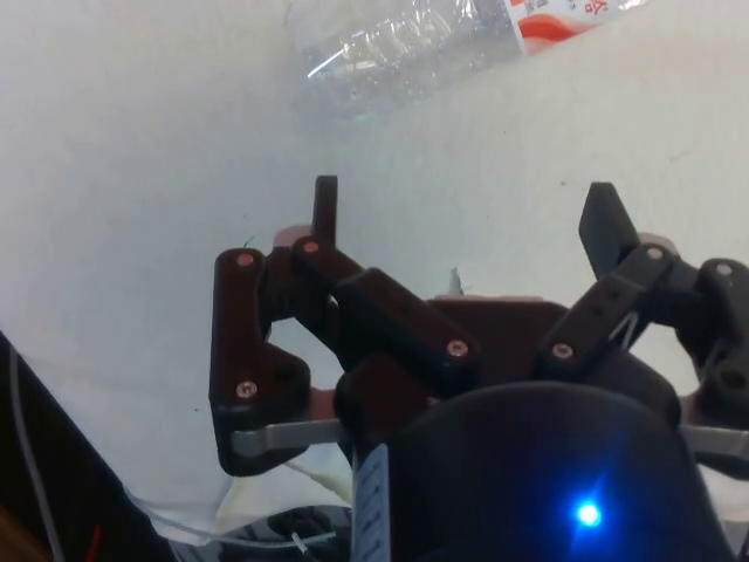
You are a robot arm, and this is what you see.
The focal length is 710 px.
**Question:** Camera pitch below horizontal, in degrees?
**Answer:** About 48 degrees

